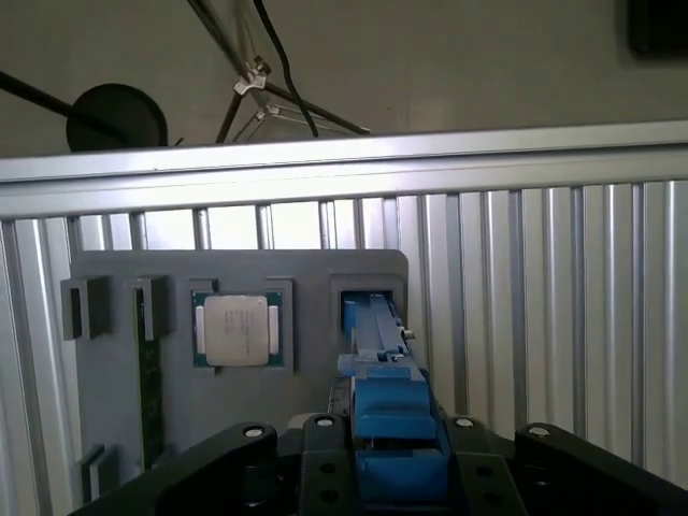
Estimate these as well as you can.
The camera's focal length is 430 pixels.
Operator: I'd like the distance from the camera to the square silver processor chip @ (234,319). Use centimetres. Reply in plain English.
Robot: Seen from the camera, the square silver processor chip @ (234,319) lies at a depth of 25.1 cm.
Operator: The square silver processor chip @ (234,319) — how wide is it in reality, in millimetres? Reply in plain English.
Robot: The estimated width of the square silver processor chip @ (234,319) is 39 mm.
